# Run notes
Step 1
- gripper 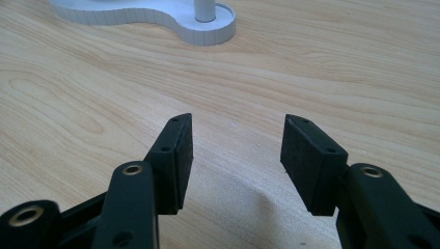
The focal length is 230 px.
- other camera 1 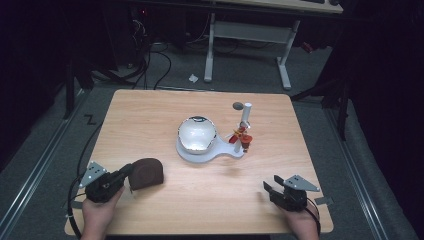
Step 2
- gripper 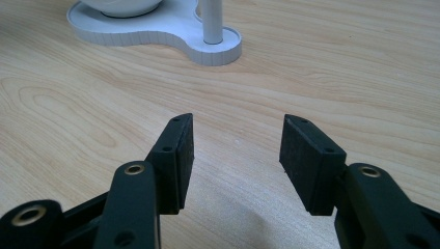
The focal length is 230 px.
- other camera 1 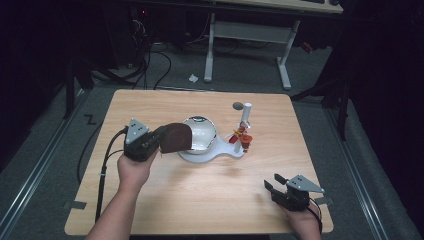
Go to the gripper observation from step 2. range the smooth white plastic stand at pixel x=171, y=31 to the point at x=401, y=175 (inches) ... 9.3
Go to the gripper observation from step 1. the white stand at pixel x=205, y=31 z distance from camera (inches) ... 7.9
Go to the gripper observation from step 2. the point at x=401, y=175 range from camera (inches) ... 5.5
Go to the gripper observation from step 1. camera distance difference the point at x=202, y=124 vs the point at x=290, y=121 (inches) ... 2.3
